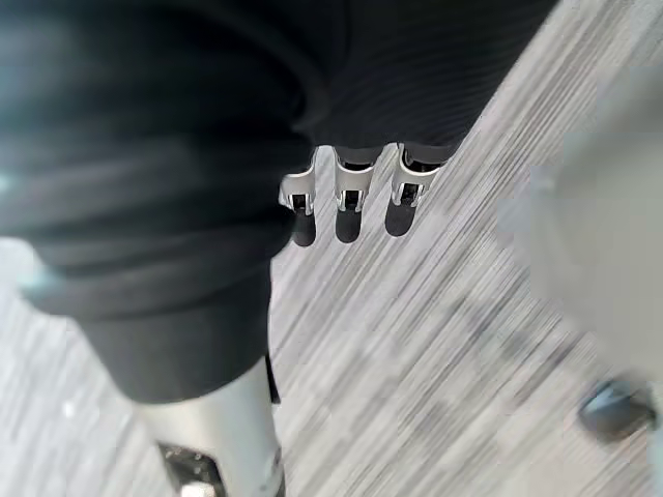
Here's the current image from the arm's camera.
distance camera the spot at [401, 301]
59.6 centimetres

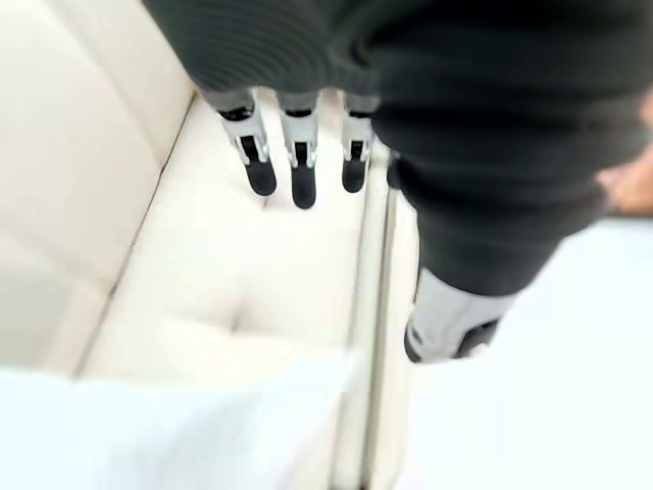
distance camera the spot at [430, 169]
6.4 centimetres

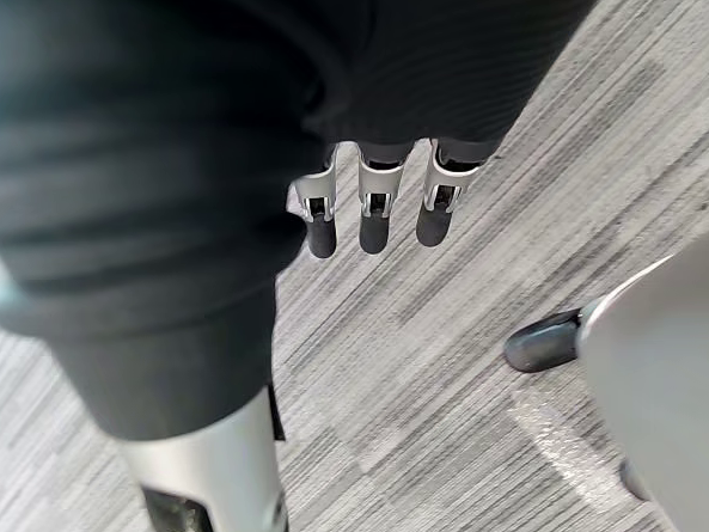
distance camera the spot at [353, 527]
61.0 centimetres

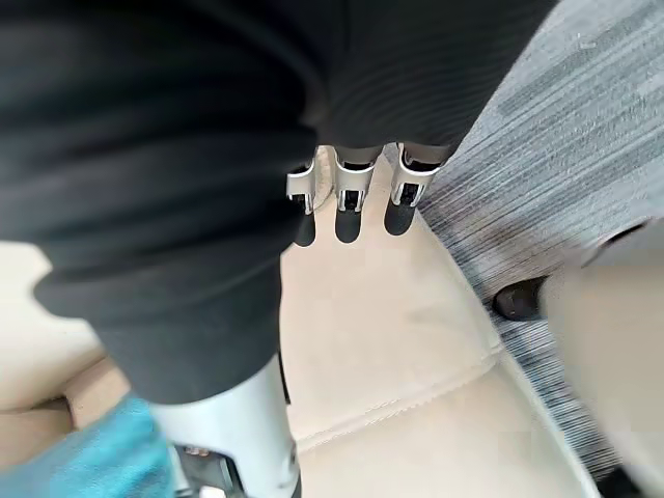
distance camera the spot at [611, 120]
45.2 centimetres

